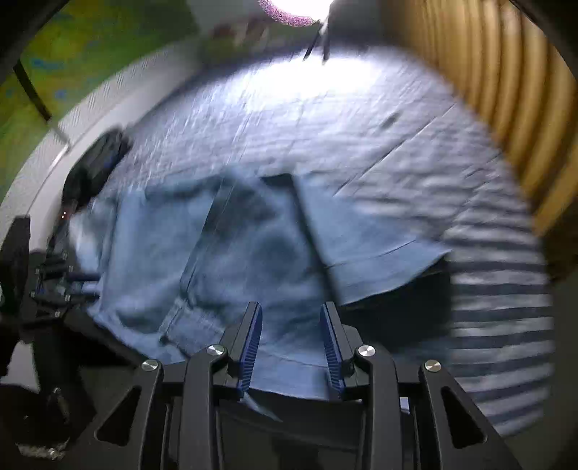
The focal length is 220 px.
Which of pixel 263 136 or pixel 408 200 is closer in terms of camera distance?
pixel 408 200

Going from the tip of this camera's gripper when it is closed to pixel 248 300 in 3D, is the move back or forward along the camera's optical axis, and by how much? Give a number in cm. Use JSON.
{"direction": "forward", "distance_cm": 5.6}

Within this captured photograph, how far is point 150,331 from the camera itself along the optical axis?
0.638ft

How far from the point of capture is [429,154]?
218 millimetres

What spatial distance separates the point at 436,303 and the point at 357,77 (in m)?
0.510

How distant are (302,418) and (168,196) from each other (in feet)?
1.055

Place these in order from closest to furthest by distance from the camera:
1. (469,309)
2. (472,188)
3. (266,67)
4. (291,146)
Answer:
1. (469,309)
2. (472,188)
3. (291,146)
4. (266,67)

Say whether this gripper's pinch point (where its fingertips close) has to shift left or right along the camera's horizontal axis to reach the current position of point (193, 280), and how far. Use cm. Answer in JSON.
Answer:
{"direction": "left", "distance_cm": 9.7}

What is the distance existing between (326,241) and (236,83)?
727 mm

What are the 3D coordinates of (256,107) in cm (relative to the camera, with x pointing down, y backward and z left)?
(-30.1, -40.7, 6.9)

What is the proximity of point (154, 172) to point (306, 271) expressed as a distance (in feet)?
1.396

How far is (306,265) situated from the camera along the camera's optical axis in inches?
7.31

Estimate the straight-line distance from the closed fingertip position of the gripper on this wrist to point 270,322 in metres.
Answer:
0.050

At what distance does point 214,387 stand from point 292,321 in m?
0.107

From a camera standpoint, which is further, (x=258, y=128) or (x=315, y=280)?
(x=258, y=128)

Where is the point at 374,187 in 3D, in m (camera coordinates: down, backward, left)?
(-0.061, -0.211, -0.088)

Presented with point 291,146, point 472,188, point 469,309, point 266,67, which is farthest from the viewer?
point 266,67

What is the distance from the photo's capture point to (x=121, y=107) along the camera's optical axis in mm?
855

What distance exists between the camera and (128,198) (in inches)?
12.65

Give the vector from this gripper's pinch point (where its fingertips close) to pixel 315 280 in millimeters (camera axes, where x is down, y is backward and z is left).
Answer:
(-10, -48, -20)

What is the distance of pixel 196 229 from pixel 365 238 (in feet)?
0.604

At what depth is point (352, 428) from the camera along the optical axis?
11.3 cm

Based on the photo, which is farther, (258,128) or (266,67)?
(266,67)

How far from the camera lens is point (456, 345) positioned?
0.393 feet

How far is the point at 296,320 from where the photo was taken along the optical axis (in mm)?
165

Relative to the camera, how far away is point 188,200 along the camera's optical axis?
27.3cm

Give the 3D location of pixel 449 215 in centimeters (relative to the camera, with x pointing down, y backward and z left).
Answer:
(-3.1, -17.4, -15.8)
